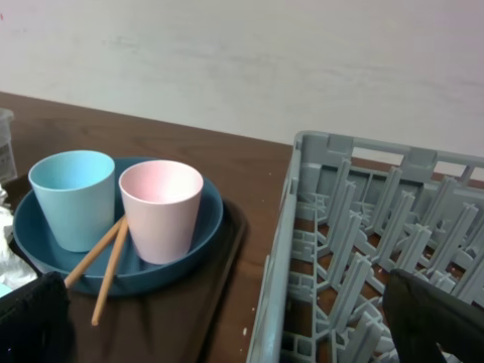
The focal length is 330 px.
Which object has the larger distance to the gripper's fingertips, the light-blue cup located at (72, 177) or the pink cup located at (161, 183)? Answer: The light-blue cup
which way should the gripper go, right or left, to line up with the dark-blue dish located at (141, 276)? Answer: Left
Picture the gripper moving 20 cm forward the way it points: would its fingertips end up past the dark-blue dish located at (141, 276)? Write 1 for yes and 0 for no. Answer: 1
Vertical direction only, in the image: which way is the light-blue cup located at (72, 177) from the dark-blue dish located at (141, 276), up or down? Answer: Up
